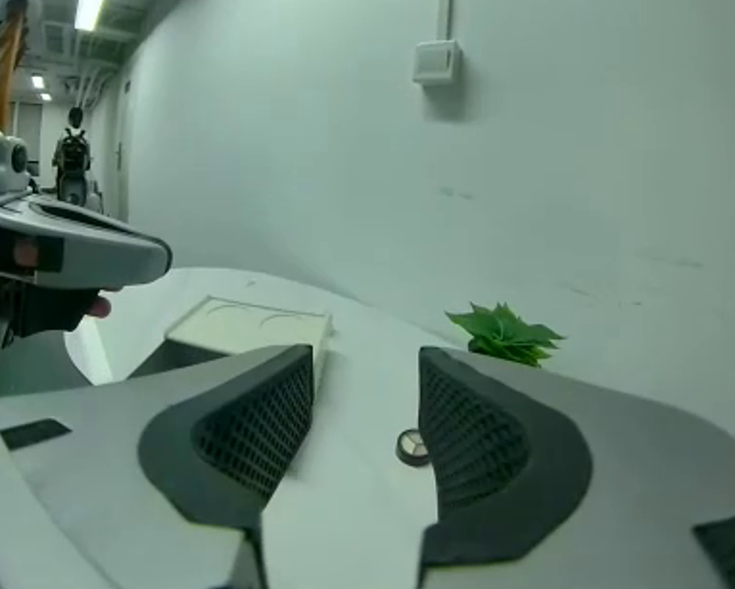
Q: The point at column 332, row 20 — depth?
A: ~22.0 inches
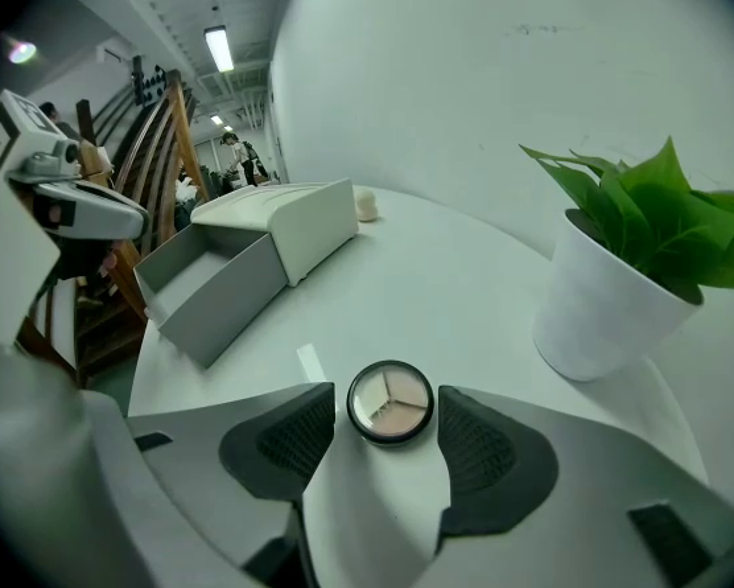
Q: The point at column 353, row 114 — depth?
A: ~21.2 inches
